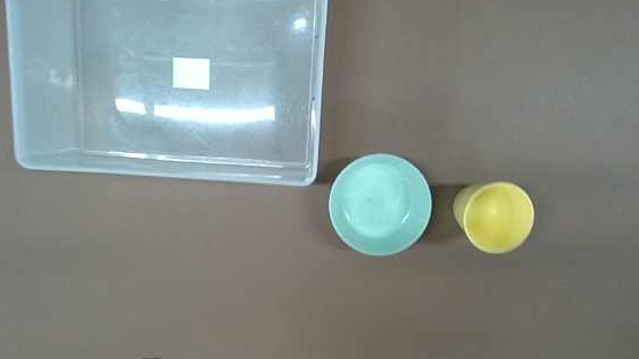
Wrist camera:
1. Turning the photo upside down by spinning it 180 degrees, on which side would the cup appear, left or right?
left
2. Pulling the cup toward the side edge of the photo it's farthest from: right or left?
left
